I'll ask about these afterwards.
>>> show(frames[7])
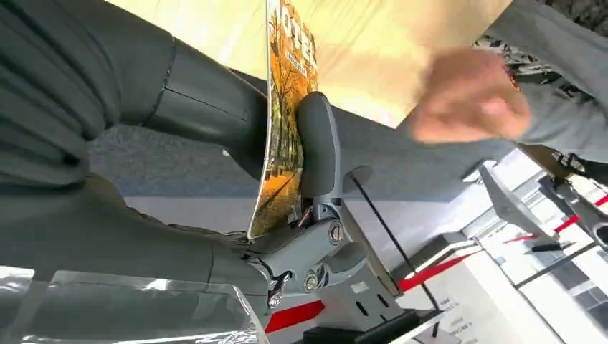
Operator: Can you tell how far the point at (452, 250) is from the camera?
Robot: Roughly 16.6 feet.
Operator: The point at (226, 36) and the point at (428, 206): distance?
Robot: Roughly 12.6 feet.
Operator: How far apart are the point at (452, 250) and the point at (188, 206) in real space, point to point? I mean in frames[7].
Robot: Looks like 15.3 feet.
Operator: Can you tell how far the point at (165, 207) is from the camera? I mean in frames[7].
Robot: Roughly 5.5 feet.
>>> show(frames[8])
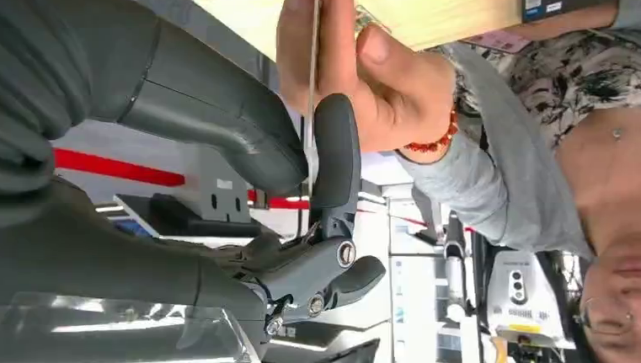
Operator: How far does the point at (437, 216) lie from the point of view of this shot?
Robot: Depth: 11.8 feet.
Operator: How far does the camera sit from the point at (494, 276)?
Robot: About 5.3 feet from the camera.
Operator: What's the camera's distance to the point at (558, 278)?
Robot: Around 5.0 feet.
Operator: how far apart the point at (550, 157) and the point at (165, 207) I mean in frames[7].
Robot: Approximately 7.2 feet.
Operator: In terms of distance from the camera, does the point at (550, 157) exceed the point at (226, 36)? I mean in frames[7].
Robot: Yes.
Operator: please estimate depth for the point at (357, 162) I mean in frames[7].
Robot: Depth: 7.3 feet.
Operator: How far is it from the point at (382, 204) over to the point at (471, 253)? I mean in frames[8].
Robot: Estimated: 13.5 feet.
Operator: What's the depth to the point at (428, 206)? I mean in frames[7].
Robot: About 12.4 feet from the camera.
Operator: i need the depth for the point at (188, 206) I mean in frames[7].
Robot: Roughly 5.7 feet from the viewpoint.
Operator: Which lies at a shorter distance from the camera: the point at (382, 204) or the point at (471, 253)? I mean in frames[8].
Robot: That's the point at (471, 253).
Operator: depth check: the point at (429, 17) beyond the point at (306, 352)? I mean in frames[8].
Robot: No.
